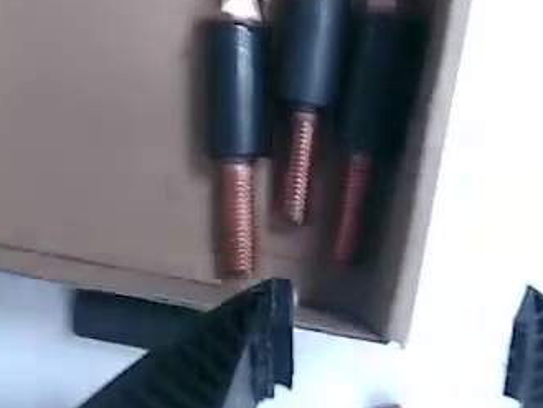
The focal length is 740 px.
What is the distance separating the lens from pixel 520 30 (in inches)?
8.28

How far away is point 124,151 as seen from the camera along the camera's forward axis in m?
0.224

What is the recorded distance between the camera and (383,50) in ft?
0.634

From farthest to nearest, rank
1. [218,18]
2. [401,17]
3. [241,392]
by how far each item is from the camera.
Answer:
1. [218,18]
2. [401,17]
3. [241,392]

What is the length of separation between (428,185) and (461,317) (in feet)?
0.212

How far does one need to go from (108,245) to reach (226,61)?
0.213ft

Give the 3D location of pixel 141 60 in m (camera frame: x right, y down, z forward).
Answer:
(-0.038, -0.042, 0.224)

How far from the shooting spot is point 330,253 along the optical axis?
0.695 ft

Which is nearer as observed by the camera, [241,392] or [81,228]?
[241,392]

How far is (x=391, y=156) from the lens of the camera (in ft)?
0.652

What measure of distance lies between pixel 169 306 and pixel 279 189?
4.5 cm

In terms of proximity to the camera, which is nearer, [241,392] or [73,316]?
[241,392]

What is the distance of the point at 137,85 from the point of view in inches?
8.81

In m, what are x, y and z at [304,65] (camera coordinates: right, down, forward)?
(0.009, -0.037, 0.198)

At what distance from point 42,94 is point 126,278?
0.065m

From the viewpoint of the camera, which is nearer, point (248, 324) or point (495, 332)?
point (248, 324)

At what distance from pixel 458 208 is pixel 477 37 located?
0.050 m

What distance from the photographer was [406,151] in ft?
0.626

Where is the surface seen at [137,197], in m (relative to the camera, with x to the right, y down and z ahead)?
(-0.039, -0.002, 0.222)

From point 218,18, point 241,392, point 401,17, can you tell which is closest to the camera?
point 241,392

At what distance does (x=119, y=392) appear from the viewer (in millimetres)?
104

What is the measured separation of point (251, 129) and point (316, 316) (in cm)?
5.3

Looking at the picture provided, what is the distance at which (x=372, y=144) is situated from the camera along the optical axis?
196mm
